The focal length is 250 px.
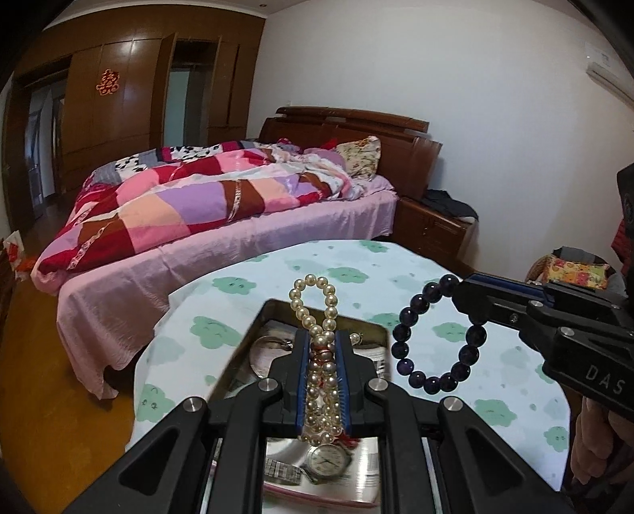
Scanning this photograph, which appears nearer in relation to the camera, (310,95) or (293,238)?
(293,238)

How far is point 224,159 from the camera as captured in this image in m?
1.151

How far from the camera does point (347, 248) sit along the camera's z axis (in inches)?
19.57

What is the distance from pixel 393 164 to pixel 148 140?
2771mm

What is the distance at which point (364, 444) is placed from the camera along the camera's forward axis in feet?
0.571

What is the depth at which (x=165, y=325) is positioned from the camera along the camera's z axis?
0.858ft

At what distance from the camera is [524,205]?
1.284m

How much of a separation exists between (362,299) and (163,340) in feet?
0.947

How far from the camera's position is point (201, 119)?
2.633 meters

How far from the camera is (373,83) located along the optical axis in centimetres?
180.1

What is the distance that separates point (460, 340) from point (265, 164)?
135.2cm

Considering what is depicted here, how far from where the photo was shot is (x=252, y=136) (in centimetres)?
316.5

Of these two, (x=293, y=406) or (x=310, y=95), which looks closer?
(x=293, y=406)

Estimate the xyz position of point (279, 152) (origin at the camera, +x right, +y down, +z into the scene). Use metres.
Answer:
(-0.274, -0.774, 1.701)

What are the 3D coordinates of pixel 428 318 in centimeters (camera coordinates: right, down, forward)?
(17.5, 9.5, 35.0)

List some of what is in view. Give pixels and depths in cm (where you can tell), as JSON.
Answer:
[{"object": "wristwatch", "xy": [325, 460], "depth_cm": 15.3}, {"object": "bracelet", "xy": [437, 337]}, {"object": "pearl strand", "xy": [317, 313]}, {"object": "cloud-print tablecloth", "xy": [357, 261], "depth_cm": 46.1}, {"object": "metal bangle", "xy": [269, 349]}, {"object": "metal tin", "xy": [253, 337]}]

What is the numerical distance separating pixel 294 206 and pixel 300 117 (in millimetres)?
1741

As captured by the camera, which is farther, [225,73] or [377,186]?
[225,73]
